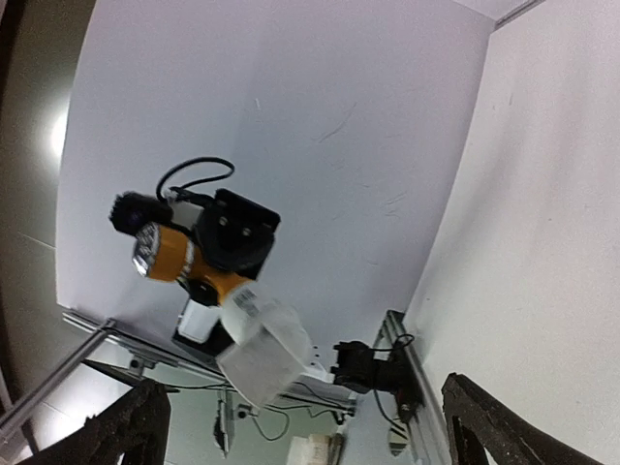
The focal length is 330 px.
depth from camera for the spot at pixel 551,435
22.4 centimeters
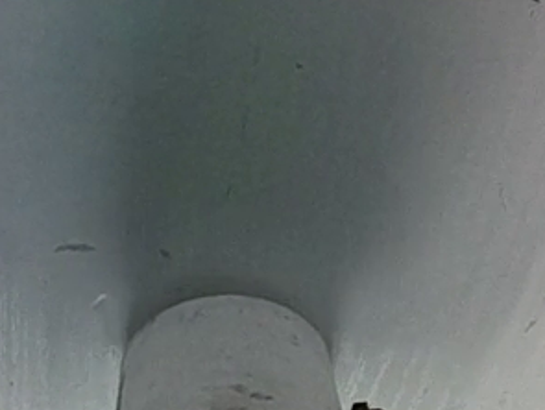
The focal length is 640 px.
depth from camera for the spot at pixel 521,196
10.4 centimeters
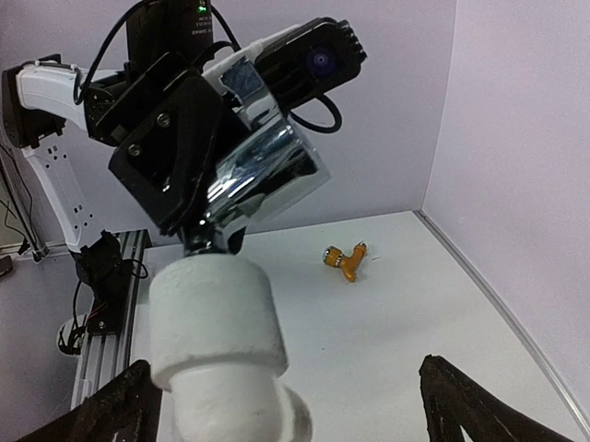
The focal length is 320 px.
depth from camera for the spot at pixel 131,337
50.3 centimeters
